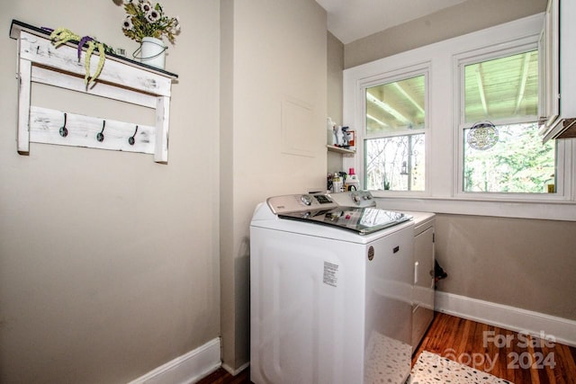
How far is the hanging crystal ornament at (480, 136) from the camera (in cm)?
220.7
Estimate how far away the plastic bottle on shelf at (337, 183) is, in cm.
242.6
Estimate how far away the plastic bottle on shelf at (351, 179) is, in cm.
256.2
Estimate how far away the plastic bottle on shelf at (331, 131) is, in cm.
250.6
